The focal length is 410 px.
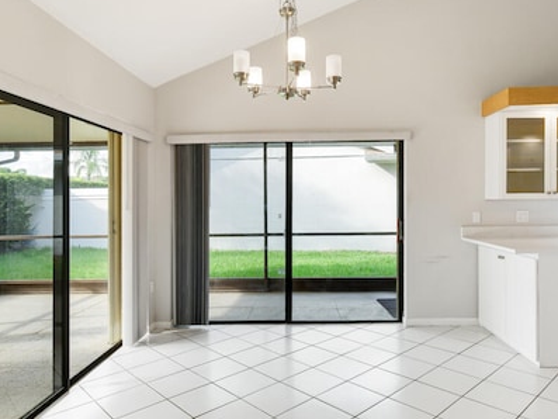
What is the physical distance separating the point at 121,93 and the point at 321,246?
2.52 metres

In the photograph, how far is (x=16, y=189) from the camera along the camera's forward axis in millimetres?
2475

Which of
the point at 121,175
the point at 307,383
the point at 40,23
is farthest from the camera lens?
the point at 121,175

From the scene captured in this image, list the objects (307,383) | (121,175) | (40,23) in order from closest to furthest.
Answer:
(40,23), (307,383), (121,175)

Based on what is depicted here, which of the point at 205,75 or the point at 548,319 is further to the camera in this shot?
the point at 205,75

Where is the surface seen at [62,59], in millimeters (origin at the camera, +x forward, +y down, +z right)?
(2659, -967, -1392)

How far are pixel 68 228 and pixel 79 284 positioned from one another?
2.71ft

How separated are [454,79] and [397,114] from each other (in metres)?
0.69

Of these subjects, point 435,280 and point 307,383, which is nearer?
point 307,383

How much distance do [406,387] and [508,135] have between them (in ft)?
8.32

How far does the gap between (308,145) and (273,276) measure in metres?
1.45

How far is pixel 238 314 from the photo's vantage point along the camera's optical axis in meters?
4.48

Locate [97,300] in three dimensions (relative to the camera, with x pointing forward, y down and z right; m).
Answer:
(3.75, 0.82, -1.63)

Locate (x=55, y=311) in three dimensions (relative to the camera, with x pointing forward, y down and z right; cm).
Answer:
(280, 68, -150)

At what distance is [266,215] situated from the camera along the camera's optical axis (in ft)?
14.2

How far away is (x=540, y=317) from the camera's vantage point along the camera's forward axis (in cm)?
315

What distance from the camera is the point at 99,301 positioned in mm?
3757

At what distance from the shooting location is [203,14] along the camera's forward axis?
10.7 ft

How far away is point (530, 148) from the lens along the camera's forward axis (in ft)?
12.5

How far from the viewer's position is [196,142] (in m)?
4.17

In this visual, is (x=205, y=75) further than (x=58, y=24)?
Yes

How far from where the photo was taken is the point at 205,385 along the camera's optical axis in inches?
116

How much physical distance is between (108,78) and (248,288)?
2.53 m
